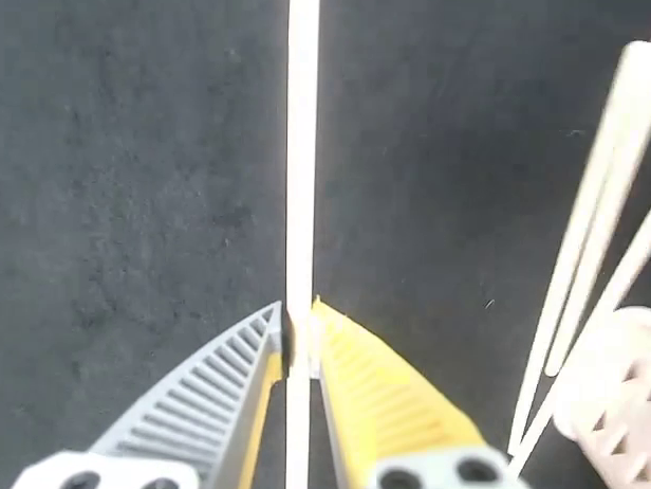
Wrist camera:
As for the point at [217, 369] and the point at [54, 116], the farther away is the point at [54, 116].
Of the two, the point at [360, 176] and the point at [7, 481], the farther is the point at [7, 481].
By my estimate, the point at [266, 37] is 19.6 cm from the camera.
In camera coordinates, the point at [577, 168] has a depth of 21.1 cm.
In this image, the depth of the point at [18, 119] is roughly 20.7 cm.
The point at [360, 176] lies at a distance from the point at [266, 37] of about 6.9 cm.
distance from the point at [54, 116] to the point at [7, 481] is roughly 20.1 cm
